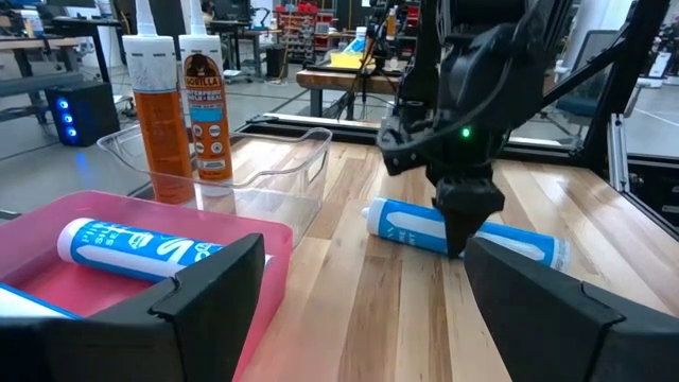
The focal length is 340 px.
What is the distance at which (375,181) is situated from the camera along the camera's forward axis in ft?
1.961

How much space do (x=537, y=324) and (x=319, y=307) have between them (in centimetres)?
27.7

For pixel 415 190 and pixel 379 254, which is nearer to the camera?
pixel 379 254

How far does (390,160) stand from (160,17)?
315mm

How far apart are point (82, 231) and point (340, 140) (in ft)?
1.750

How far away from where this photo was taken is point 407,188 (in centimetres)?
58.0

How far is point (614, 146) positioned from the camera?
2.053 feet

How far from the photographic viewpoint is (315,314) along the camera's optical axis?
12.76 inches

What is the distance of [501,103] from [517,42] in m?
0.046

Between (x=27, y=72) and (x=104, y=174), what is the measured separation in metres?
1.423

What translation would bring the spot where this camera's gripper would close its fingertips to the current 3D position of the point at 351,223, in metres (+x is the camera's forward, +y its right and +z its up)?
(0.364, 0.003, -0.021)

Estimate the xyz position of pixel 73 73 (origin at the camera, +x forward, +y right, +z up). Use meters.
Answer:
(2.969, -2.344, 1.051)

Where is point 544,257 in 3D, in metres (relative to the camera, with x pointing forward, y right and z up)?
(0.353, 0.210, -0.065)

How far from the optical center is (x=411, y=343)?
0.977ft

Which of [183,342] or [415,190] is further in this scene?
[415,190]

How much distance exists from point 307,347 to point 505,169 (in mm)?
555

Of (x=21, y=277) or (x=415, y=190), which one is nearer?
(x=21, y=277)

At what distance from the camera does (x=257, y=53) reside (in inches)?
177.52

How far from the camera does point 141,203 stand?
1.213ft

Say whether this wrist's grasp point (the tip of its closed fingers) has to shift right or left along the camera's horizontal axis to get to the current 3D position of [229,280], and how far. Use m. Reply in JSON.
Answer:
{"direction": "left", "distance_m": 0.036}

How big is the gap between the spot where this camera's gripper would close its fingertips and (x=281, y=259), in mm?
215

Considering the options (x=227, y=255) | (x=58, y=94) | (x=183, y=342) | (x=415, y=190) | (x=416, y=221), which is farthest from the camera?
(x=58, y=94)

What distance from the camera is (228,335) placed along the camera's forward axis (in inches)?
3.12

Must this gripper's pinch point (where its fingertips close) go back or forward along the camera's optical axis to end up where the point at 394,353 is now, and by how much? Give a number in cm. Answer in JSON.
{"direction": "forward", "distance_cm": 17.8}

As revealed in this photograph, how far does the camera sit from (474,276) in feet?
0.332

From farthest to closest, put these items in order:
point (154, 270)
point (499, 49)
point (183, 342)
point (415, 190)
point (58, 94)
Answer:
point (58, 94), point (415, 190), point (154, 270), point (499, 49), point (183, 342)

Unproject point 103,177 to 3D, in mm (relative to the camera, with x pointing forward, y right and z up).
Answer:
(2368, -1659, 113)
